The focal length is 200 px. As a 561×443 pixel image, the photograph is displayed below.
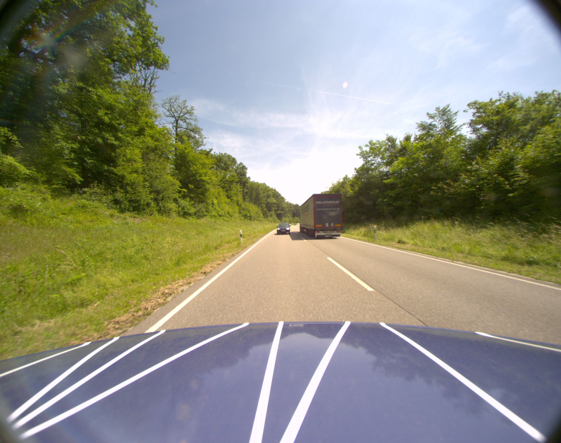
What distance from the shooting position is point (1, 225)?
6673 mm

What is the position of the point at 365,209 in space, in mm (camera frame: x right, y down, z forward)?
(13659, -2329, 32091)

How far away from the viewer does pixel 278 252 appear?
10742 millimetres

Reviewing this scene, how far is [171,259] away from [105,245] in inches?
98.8

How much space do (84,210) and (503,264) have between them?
755 inches

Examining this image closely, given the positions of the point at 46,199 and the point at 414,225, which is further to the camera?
the point at 414,225

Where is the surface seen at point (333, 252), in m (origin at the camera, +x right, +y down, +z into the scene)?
(2.72, 1.53, 10.35)

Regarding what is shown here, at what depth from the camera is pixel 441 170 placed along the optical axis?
17.9 meters

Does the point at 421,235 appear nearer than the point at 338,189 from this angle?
Yes

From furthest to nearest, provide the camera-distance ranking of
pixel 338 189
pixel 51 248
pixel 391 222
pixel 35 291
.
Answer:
pixel 338 189
pixel 391 222
pixel 51 248
pixel 35 291

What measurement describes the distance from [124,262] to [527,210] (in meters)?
19.5

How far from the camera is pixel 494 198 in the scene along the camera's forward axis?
37.8ft

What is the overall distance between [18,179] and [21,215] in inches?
96.7

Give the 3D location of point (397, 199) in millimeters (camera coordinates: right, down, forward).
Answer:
(14558, -3037, 24708)

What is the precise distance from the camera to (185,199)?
22197mm

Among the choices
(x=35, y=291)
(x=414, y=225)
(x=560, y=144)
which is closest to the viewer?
(x=35, y=291)

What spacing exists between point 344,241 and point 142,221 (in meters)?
15.4

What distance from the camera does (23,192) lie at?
9.34 metres

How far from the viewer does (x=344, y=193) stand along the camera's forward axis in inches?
597

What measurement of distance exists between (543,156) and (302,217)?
21.5m

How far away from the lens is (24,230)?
23.0 feet

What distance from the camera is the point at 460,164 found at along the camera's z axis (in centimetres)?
1818
